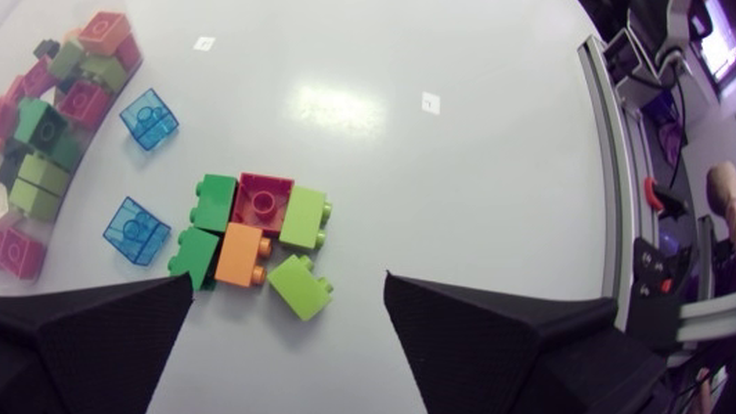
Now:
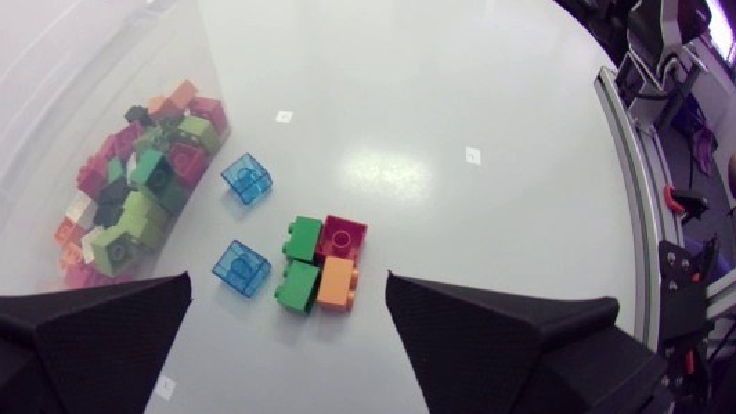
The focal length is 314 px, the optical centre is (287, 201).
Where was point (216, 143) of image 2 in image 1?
[122, 79]
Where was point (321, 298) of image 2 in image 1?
[223, 275]
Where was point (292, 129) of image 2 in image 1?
[213, 59]
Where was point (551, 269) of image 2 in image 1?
[512, 249]
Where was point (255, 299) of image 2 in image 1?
[155, 267]
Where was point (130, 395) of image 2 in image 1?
on the gripper
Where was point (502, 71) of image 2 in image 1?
[474, 14]
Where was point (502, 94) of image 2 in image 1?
[472, 38]
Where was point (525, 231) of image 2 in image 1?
[485, 201]
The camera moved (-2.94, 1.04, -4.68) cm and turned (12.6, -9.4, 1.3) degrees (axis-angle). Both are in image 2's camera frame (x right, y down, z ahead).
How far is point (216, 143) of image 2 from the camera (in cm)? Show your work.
Match in image 1: (122, 79)
Lens distortion: too large to triangulate
Estimated depth: about 30.5 cm
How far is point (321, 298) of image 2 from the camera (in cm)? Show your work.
Match in image 1: (223, 275)
Lens distortion: small
With the camera's turn undone = (223, 275) rotated by (-12.6, 9.4, -1.3) degrees = (275, 352)
Shift in y = 352 - 298 = 54 px
Pixels from centre = 352 - 201 = 151 px
Depth = (focal length * move down - pixels from centre * move ahead) / shift = (314 * 1.04 - 151 * (-4.68)) / 54 = (326.56 - (-706.68)) / 54 = 1033.24 / 54 = 19.1 cm
